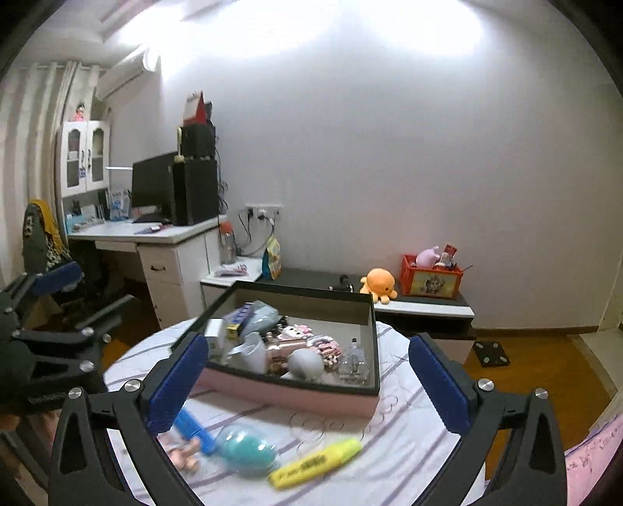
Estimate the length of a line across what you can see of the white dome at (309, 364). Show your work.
Real size ≈ 4.3 cm
Edges: (287, 364), (323, 364)
Size in the image = 323 - 287 = 36 px
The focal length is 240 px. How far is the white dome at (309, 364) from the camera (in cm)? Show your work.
Distance from the camera = focal length · real size / size in the image = 240 · 4.3 / 36 = 28.7 cm
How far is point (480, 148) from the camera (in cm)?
100.4
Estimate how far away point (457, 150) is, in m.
1.051
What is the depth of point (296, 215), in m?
1.399
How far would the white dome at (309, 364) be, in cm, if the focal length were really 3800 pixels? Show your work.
Distance from the camera = focal length · real size / size in the image = 3800 · 4.3 / 36 = 453.9 cm
